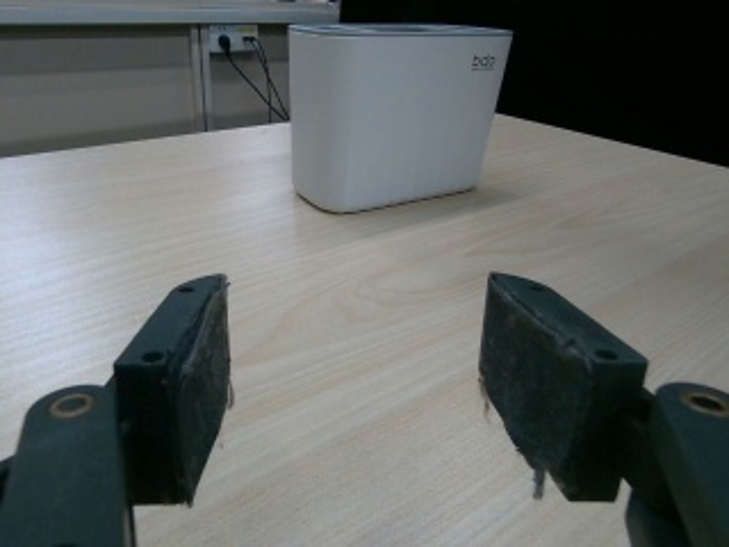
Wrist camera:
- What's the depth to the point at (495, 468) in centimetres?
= 16.6
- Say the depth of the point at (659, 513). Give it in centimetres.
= 6.5
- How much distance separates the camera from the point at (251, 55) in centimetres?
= 160.7
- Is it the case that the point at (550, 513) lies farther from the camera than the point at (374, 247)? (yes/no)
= No.
